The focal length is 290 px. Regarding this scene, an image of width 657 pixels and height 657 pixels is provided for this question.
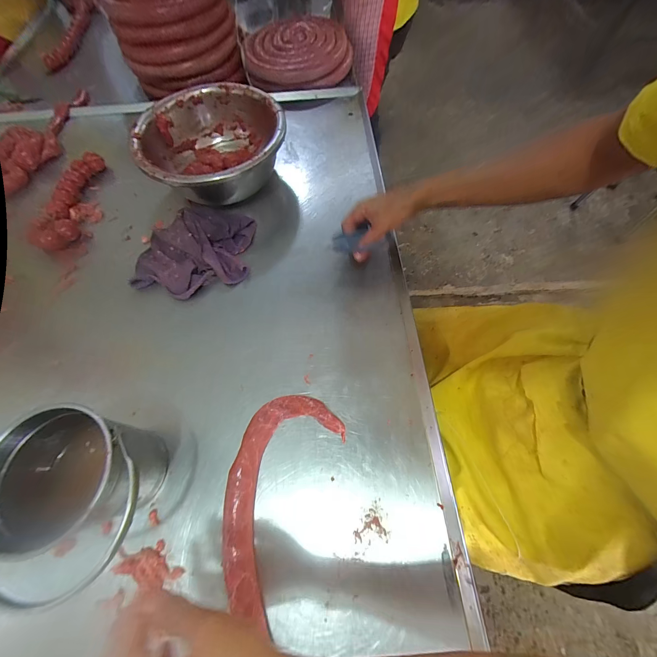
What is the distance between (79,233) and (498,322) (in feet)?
2.624

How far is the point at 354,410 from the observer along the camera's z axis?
42.9 centimetres

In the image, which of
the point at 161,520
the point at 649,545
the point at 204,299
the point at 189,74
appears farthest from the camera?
the point at 189,74

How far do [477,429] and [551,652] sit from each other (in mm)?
1055

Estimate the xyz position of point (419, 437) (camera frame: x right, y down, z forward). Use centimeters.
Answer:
(12.9, 15.4, 40.8)

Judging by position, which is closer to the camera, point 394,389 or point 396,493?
point 396,493

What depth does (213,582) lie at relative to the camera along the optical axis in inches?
13.86

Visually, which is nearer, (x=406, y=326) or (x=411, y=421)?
(x=411, y=421)

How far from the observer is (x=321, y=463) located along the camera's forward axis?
40.1 centimetres

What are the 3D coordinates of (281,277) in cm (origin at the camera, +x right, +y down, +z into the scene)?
(-8.5, -9.1, 51.9)

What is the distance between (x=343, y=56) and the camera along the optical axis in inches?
30.29

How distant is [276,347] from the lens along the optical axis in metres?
0.484

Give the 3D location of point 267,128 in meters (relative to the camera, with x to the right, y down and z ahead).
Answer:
(-0.136, -0.446, 0.642)

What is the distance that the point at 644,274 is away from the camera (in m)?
1.304

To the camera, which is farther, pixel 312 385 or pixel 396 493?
pixel 312 385

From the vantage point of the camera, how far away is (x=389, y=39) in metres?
1.015

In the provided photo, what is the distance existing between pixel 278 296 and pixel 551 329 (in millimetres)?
421

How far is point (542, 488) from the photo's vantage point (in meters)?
0.345

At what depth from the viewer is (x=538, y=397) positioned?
14.18 inches

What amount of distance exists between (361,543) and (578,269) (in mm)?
1709

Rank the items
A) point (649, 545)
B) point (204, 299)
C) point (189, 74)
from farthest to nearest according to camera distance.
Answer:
1. point (189, 74)
2. point (204, 299)
3. point (649, 545)

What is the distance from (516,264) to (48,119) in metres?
1.849

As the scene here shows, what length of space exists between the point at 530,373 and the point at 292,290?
0.383 metres
